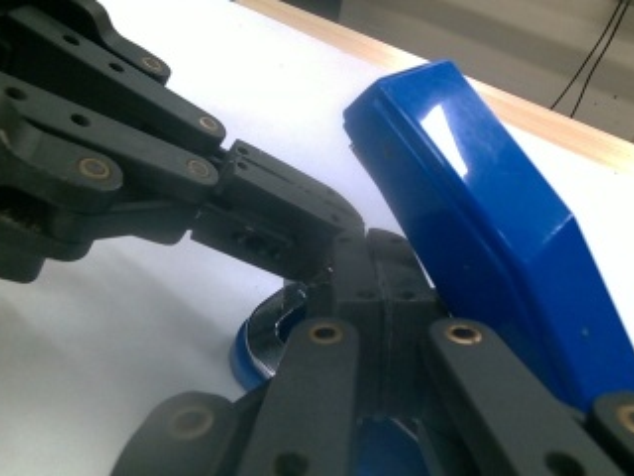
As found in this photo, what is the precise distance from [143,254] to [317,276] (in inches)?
3.26

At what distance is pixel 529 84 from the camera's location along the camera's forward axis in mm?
1210

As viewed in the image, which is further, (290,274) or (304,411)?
(290,274)

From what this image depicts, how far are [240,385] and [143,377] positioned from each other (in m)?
0.029

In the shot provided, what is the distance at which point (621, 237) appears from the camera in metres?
0.198

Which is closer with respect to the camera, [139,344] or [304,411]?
[304,411]

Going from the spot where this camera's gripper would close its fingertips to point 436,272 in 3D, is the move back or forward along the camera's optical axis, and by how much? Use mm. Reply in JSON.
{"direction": "back", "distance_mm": 38}

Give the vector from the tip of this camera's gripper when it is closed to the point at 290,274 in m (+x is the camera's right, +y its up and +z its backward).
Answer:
(-0.019, -0.003, -0.002)

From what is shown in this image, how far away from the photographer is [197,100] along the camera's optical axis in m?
0.253

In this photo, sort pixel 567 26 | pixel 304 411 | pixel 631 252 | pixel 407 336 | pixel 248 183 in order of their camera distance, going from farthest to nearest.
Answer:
pixel 567 26, pixel 631 252, pixel 248 183, pixel 407 336, pixel 304 411

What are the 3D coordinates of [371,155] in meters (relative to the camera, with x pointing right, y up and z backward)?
(0.010, 0.015, -0.079)

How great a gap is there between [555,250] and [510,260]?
10mm

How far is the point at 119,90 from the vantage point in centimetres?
9.8

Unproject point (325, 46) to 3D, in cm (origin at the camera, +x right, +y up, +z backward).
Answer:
(0.7, 14.6, -32.7)

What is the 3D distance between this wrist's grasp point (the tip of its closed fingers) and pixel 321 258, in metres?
0.011

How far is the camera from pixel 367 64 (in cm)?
31.1

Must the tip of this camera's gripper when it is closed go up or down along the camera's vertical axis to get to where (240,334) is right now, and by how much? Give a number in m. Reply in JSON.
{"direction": "down", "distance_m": 0.023}

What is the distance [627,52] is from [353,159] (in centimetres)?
121.0

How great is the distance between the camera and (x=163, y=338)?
0.458 ft

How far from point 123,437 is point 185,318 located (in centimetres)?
4.0

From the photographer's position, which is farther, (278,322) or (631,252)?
(631,252)

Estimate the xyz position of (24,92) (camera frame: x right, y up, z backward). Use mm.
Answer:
(-52, 26, -77)

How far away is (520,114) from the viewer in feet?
1.083

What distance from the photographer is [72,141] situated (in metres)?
0.078

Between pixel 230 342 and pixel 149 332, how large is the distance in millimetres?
26

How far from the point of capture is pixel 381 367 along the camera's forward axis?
0.067 m

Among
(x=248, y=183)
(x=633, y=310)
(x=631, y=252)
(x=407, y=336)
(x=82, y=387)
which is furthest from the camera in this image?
(x=631, y=252)
